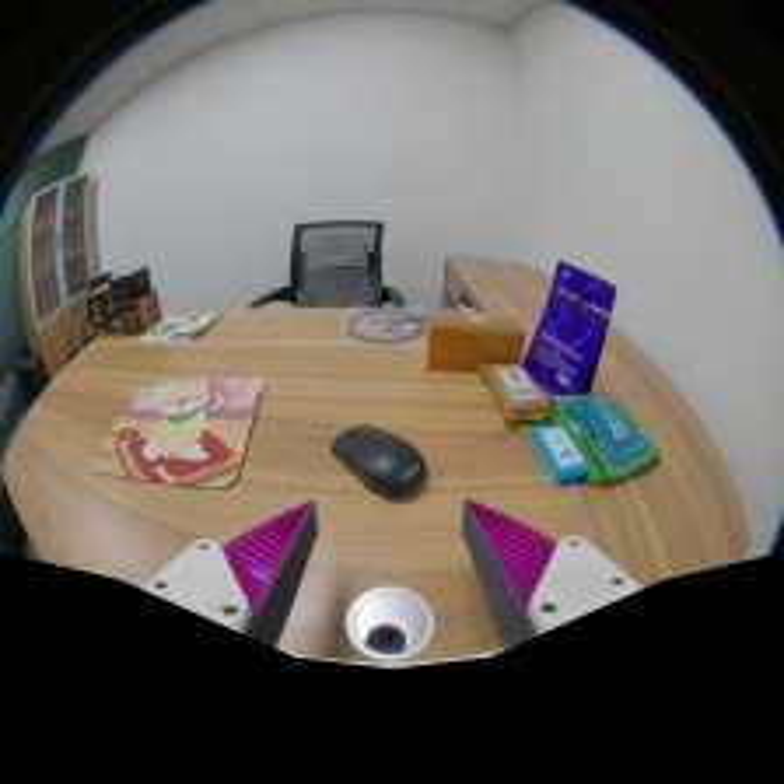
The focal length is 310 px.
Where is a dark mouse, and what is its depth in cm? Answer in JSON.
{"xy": [383, 460], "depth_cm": 29.1}
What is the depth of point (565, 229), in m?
0.993
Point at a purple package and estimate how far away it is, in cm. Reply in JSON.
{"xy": [565, 351], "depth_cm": 40.9}
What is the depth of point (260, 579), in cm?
8.4
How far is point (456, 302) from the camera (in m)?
1.086
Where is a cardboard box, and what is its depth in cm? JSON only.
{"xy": [456, 341], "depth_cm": 45.0}
